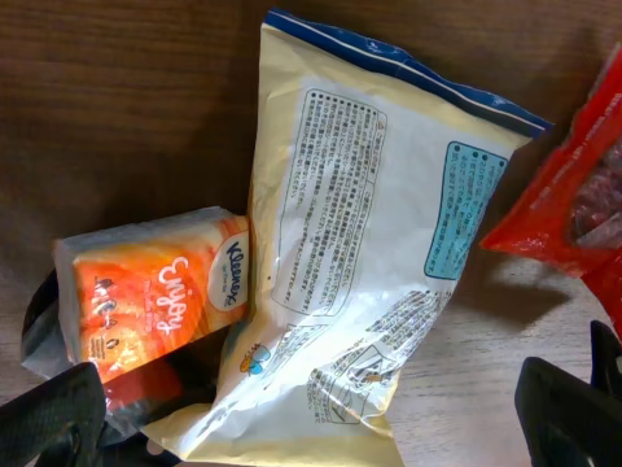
Depth of point <404, 409> from the viewer in centimetres?
27.6 cm
Let me know the depth of point <476, 173>. Use centimetres.
18.2 cm
Is point <305, 282> less than 7 cm out from the lens?
No
What's the depth to point <586, 153> in centimetres?
21.1 cm
I'd like to know the distance between point <439, 258> and point <305, 282>. Use centimetres.
6.0 cm
Using depth, how far is point <586, 153> from point <476, 173> in centimetres?
7.6 cm
Estimate the distance between the camera and point <276, 273>. Use centimetres.
16.7 cm
